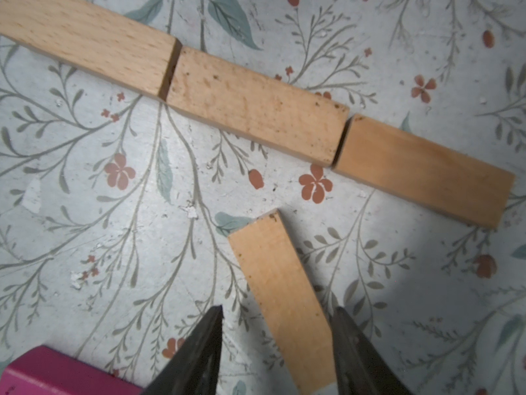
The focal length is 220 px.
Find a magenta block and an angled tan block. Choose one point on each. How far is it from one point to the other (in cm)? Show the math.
Magenta block: pixel (44, 372), depth ≈ 10.0 cm
Angled tan block: pixel (390, 159), depth ≈ 9.6 cm
Difference in the image plane ≈ 17.9 cm
Depth difference = 10.0 - 9.6 = 0.4 cm
Distance = √(difference in the image plane² + depth difference²) = √(17.9² + 0.4²) = 17.9 cm
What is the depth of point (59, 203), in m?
0.109
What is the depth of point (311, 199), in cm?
11.0
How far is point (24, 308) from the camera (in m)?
0.110
